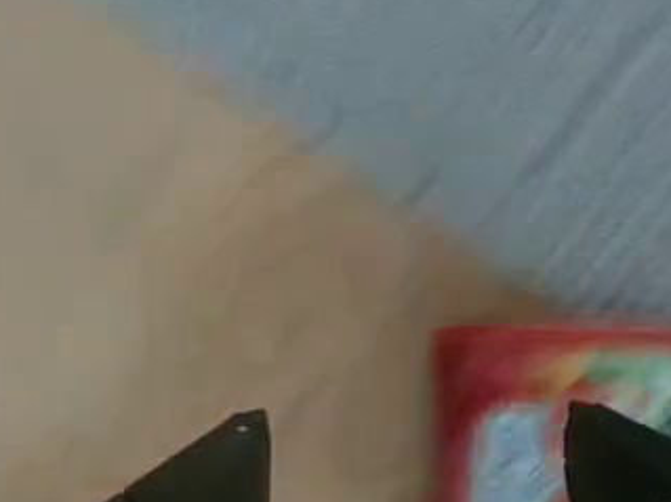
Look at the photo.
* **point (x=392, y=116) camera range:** 12.1cm.
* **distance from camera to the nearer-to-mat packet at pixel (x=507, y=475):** 12.9cm.
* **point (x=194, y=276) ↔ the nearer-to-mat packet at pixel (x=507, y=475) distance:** 7.1cm.
